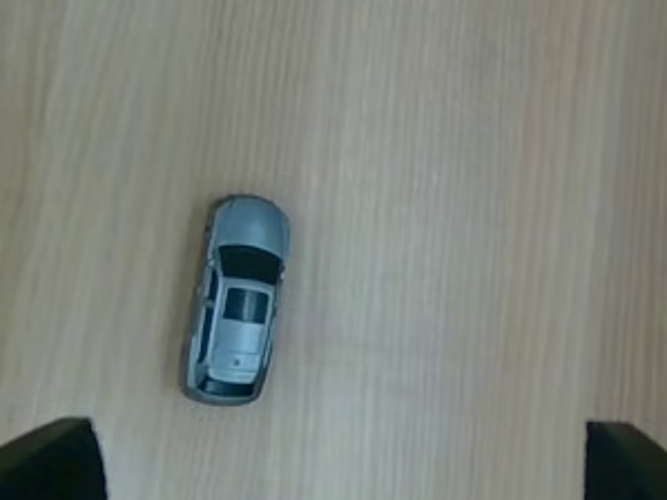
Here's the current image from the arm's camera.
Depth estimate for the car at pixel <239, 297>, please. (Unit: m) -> roughly 0.280 meters
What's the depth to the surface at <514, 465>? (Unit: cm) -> roughly 33.2 centimeters
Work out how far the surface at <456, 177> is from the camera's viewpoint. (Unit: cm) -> roughly 32.9 centimeters
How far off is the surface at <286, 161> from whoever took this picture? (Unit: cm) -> roughly 30.9 centimeters
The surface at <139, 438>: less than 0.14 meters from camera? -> nope
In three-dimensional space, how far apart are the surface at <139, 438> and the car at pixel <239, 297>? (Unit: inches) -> roughly 2.3 inches
